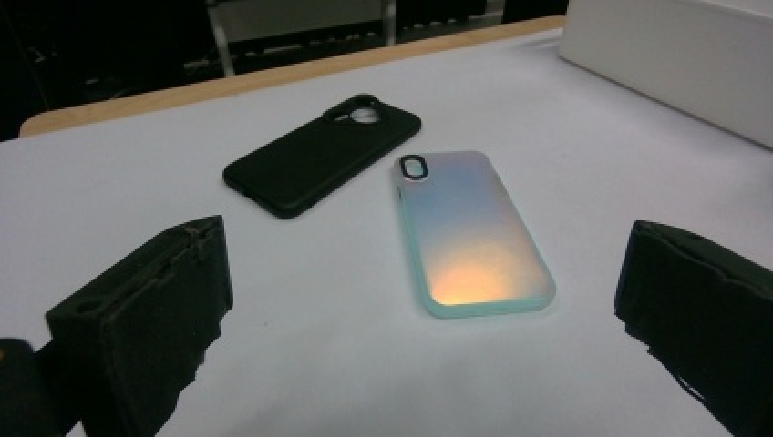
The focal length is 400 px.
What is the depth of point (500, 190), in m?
0.281
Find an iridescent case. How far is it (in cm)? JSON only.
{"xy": [469, 233], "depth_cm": 24.8}
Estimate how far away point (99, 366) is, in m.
0.055
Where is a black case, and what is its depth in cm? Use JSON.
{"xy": [319, 155], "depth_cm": 30.7}
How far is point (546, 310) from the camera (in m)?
0.217
